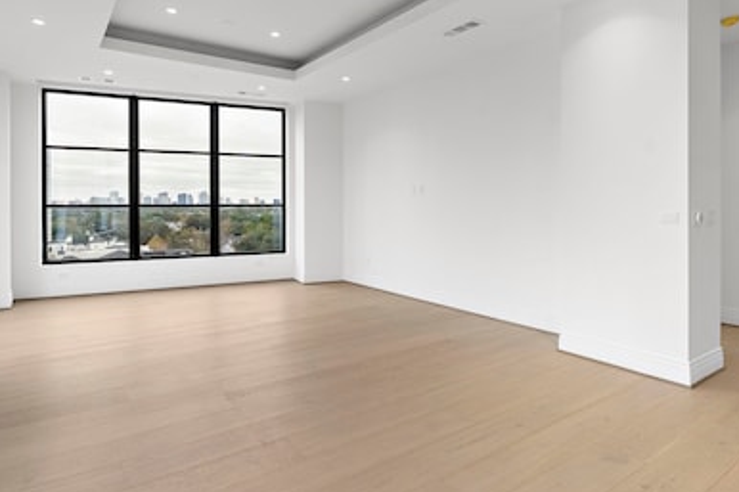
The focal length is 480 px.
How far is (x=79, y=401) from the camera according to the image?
10.5 feet

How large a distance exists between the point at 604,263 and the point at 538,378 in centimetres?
109

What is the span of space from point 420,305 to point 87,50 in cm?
492

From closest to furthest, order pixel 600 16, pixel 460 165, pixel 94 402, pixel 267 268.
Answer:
pixel 94 402 < pixel 600 16 < pixel 460 165 < pixel 267 268

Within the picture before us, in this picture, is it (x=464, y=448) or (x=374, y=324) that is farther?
(x=374, y=324)

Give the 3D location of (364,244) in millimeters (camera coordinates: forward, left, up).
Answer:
(7770, 97, 65)

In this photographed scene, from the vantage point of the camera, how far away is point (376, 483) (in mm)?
2320

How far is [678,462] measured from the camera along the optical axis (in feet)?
8.40

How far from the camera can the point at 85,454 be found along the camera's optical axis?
8.30 feet

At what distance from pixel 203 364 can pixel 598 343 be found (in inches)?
127

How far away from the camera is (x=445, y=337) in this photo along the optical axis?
479cm

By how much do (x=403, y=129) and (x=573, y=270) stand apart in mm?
3452

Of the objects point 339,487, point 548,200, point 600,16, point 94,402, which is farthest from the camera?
point 548,200

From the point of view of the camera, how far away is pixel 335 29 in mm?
5333

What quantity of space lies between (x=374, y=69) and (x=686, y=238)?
4.03 m

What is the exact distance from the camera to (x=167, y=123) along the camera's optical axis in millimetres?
7183

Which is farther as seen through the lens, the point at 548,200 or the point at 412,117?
the point at 412,117

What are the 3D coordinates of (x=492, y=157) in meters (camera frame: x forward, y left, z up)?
(5.51, -1.42, 1.04)

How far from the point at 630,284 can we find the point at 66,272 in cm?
685

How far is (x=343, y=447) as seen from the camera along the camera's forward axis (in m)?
2.65

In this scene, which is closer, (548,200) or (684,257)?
(684,257)

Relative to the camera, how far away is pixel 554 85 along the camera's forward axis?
15.6 ft

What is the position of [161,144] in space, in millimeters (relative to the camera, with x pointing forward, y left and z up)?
(7173, 3241, 1598)
